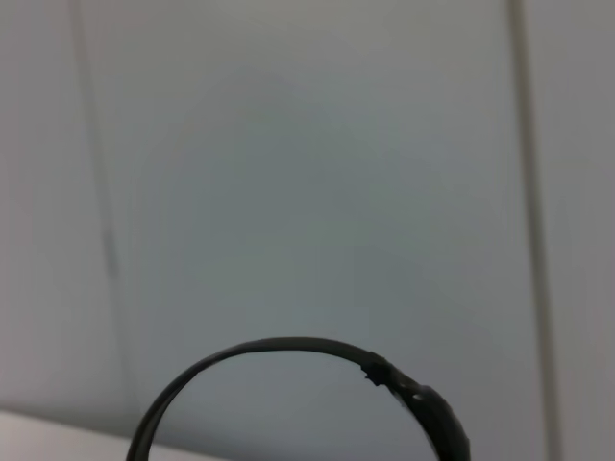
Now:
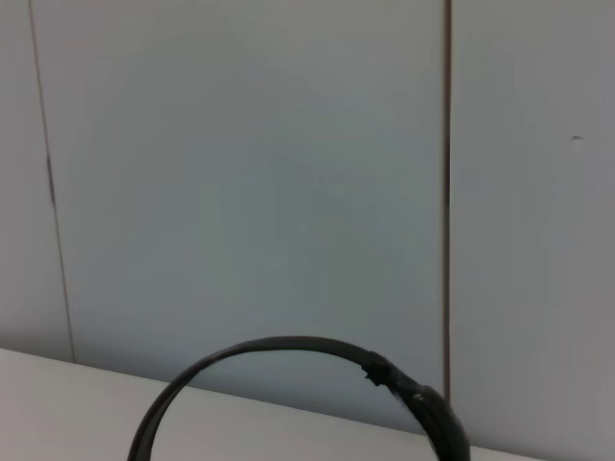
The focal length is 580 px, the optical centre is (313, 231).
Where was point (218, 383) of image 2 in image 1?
out of view
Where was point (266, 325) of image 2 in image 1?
[336, 402]
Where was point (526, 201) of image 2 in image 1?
out of view
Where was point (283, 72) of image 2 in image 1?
[348, 137]
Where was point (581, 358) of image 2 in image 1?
out of view
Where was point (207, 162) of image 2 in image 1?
[268, 231]
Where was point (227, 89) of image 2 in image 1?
[289, 157]
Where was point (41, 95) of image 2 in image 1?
[100, 171]
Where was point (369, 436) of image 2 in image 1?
out of view
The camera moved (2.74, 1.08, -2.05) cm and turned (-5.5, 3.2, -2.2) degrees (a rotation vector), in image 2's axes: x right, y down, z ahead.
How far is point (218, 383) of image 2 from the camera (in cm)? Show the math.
Match in image 1: out of view, so can't triangulate
Depth by eye ≈ 53.8 cm
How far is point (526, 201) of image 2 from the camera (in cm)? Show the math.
Match in image 1: out of view, so can't triangulate
Depth by eye ≈ 37.2 cm
